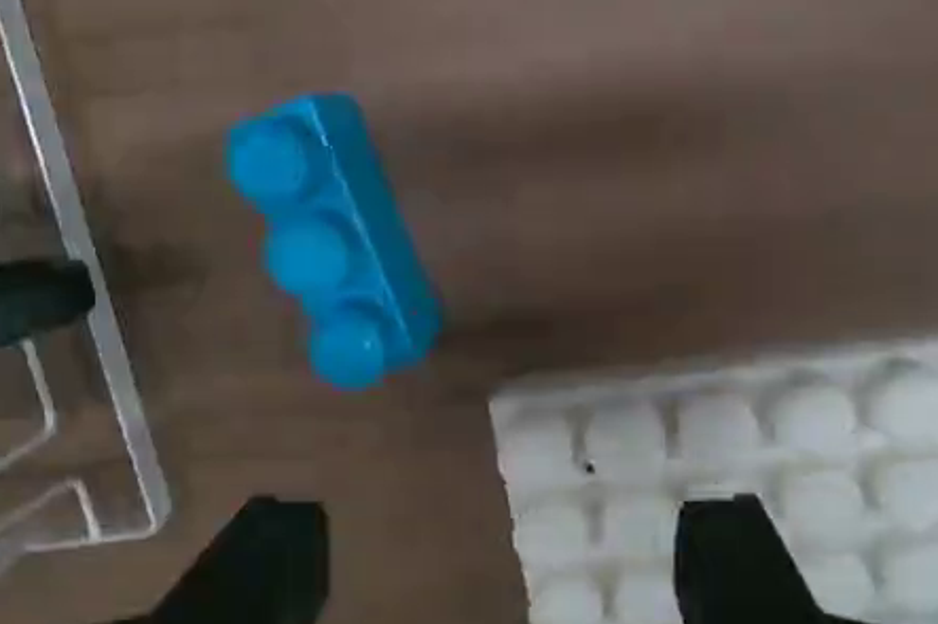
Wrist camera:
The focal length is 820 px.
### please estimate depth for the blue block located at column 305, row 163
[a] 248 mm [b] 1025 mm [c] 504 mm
[a] 248 mm

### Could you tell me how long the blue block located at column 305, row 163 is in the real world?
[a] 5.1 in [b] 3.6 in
[b] 3.6 in

